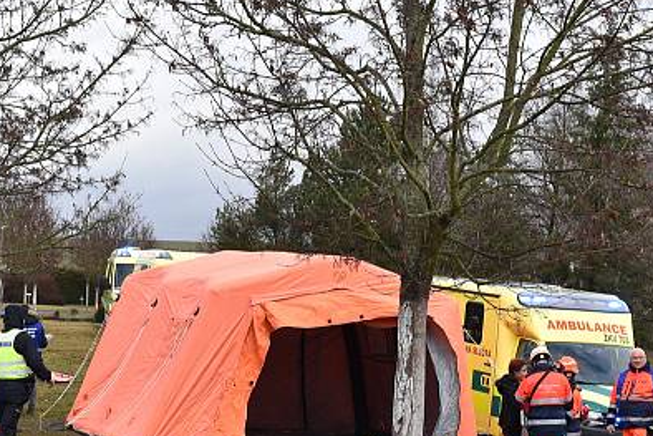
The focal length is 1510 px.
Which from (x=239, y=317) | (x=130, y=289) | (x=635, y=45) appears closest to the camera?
(x=635, y=45)

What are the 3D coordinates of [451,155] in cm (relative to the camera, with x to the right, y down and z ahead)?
(81, -41, 997)

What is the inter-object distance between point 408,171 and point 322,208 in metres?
1.31

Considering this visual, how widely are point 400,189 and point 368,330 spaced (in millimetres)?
12191

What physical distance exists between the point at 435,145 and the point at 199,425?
888 cm

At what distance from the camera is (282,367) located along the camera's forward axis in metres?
23.1

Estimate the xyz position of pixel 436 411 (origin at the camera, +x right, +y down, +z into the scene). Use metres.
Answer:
(1.51, 2.68, 20.96)

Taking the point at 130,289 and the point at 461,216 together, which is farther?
the point at 130,289

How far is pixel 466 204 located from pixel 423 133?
0.57 metres

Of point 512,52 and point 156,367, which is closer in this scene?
point 512,52

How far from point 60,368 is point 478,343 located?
43.7ft

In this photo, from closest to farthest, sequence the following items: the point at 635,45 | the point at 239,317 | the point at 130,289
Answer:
the point at 635,45, the point at 239,317, the point at 130,289

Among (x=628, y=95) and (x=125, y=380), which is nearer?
(x=628, y=95)

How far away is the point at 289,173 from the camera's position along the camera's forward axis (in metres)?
10.7

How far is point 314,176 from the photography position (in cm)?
1052

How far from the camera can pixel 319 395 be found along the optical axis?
23.2 metres

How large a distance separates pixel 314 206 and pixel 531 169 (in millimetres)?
1726

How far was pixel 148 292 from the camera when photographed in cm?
2186

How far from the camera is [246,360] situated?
1851 centimetres

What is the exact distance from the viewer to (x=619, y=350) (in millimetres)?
22079

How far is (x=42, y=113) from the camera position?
54.7 feet

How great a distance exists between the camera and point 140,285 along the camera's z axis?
883 inches

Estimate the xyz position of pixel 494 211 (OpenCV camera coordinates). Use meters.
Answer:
(1.28, -0.05, 11.70)
